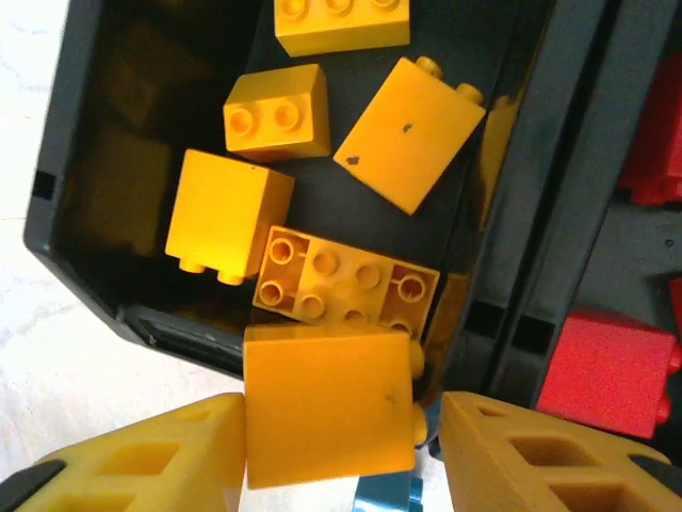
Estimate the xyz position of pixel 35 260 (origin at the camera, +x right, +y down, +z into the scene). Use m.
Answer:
(-0.148, 0.002, 0.204)

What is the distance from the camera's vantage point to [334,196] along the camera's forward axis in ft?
0.550

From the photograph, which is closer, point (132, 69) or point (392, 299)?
point (132, 69)

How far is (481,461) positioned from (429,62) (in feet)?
0.370

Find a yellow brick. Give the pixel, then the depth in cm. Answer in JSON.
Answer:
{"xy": [325, 404], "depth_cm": 8.7}

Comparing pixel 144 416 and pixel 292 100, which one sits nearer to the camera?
pixel 292 100

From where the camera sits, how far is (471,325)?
87 mm

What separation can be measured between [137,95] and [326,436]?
106 millimetres

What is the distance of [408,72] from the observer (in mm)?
129

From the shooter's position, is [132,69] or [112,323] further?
[112,323]

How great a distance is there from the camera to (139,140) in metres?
0.126

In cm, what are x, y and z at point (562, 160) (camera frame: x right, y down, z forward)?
(4.5, -1.9, 8.3)

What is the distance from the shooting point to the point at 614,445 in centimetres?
6.5

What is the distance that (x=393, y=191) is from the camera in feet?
0.434

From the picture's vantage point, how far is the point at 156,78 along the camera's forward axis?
0.125m

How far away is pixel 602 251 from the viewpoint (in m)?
0.148

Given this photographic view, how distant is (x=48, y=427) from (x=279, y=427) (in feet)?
0.616
